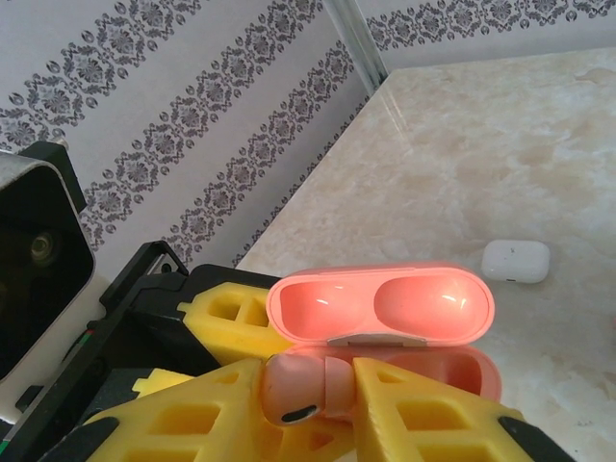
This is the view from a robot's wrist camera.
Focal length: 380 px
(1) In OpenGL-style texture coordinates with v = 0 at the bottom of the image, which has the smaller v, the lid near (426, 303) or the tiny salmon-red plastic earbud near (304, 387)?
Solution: The tiny salmon-red plastic earbud
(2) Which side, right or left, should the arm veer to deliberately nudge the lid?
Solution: Right
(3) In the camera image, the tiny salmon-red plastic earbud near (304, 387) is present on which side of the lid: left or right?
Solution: Left
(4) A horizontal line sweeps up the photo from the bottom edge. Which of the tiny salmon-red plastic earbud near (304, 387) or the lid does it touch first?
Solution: The tiny salmon-red plastic earbud
